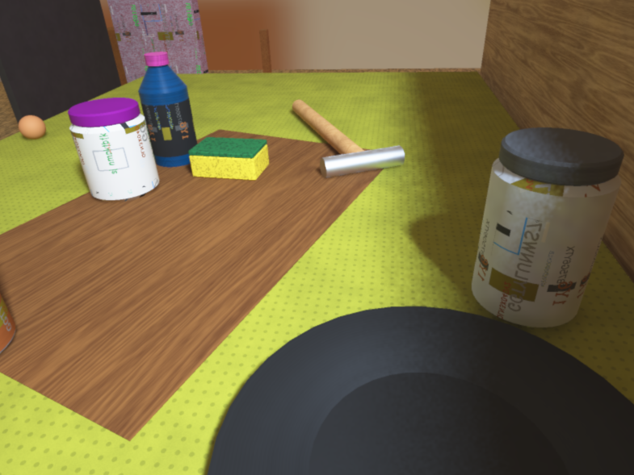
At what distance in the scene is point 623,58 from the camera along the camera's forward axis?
429mm

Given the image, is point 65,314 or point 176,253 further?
point 176,253

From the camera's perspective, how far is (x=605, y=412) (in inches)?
10.08

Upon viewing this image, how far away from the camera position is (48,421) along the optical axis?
28.3 centimetres

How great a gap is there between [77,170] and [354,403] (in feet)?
1.81

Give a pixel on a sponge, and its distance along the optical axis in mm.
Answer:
(229, 158), 578 mm

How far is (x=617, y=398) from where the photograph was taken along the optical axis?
0.26 meters

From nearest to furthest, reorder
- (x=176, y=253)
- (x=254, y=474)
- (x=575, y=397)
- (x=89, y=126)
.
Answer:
1. (x=254, y=474)
2. (x=575, y=397)
3. (x=176, y=253)
4. (x=89, y=126)

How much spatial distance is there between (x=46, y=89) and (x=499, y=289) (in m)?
2.23

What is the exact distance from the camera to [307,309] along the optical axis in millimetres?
365

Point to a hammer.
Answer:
(344, 145)

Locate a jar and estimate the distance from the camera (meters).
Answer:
[114, 148], 0.510 meters

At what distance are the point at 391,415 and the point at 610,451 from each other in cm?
11.6

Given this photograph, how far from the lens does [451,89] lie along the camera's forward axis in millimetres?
968

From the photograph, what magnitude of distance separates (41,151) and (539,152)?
73.1cm

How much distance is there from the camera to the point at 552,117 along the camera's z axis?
61.0 cm

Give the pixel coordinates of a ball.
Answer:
[31, 127]

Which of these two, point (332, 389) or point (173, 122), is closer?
point (332, 389)

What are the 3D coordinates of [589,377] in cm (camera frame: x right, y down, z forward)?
(16.6, 8.5, 27.4)

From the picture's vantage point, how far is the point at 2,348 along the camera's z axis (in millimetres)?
331

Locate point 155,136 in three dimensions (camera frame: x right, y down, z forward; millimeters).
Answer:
(-222, -139, 619)
